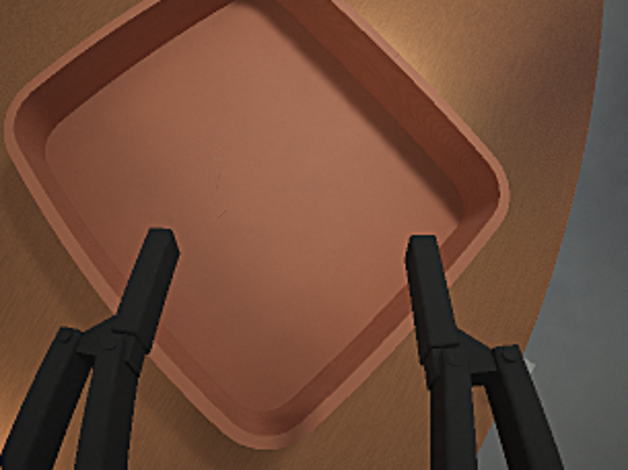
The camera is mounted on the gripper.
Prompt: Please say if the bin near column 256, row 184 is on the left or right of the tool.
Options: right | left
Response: left

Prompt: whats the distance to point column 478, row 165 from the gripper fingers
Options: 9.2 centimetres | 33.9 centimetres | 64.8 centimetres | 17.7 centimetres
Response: 17.7 centimetres

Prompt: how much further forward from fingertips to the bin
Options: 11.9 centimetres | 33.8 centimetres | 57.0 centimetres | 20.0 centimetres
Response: 11.9 centimetres

